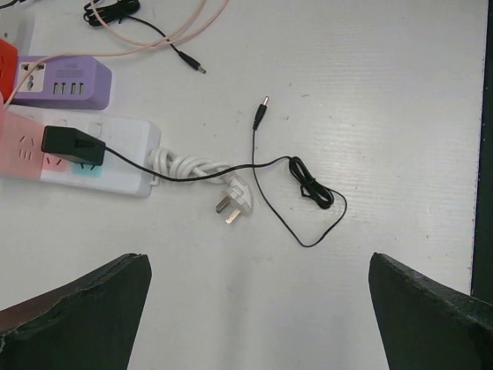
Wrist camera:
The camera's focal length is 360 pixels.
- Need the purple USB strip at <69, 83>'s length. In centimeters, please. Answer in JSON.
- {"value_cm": 10.1}
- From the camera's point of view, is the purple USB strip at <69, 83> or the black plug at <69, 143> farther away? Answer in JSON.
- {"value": "purple USB strip"}
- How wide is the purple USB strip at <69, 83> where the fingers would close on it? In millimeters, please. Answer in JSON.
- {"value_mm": 59}
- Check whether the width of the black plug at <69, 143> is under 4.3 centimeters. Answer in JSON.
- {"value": true}
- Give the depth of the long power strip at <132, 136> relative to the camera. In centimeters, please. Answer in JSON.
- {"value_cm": 40.9}
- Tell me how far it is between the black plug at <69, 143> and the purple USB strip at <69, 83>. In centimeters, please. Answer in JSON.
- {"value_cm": 11.1}
